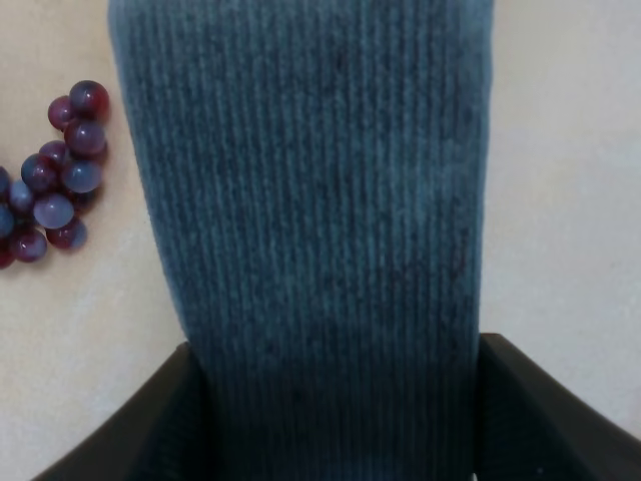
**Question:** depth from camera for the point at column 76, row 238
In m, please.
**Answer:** around 0.326 meters

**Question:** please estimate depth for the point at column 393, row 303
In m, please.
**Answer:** around 0.100 meters

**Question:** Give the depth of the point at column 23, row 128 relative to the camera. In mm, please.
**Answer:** around 324 millimeters

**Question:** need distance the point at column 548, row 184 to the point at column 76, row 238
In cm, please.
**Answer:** around 24.1 centimeters

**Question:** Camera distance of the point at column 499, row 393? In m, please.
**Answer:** around 0.090 meters

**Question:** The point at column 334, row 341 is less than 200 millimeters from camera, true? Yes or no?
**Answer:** yes

